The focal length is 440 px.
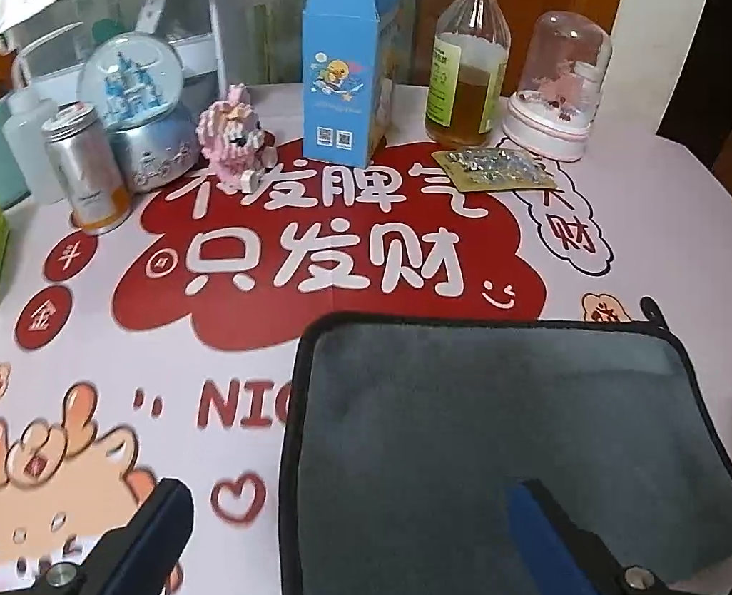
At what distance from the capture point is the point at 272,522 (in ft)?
0.656

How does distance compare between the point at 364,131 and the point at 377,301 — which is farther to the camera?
the point at 364,131

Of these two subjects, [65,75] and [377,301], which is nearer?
[377,301]

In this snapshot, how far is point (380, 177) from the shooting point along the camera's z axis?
402 millimetres

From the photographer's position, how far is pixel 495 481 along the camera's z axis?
210 millimetres

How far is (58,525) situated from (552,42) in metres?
0.591

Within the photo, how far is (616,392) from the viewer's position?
0.833 ft

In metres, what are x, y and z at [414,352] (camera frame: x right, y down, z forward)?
(0.030, 0.033, 0.263)

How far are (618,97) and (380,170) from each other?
47.8 cm

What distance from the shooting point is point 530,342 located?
0.278 metres

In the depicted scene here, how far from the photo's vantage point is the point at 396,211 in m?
0.369

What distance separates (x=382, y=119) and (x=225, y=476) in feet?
1.167

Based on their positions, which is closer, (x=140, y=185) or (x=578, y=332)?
(x=578, y=332)

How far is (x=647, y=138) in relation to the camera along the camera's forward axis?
58.2cm

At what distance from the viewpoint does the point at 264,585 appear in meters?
0.178

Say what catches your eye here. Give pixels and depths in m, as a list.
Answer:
- tablecloth (706, 227): 0.432 m
- towel (499, 455): 0.222 m

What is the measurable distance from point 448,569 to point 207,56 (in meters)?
0.485

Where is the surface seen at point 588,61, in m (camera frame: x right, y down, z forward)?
(0.247, -0.275, 0.397)
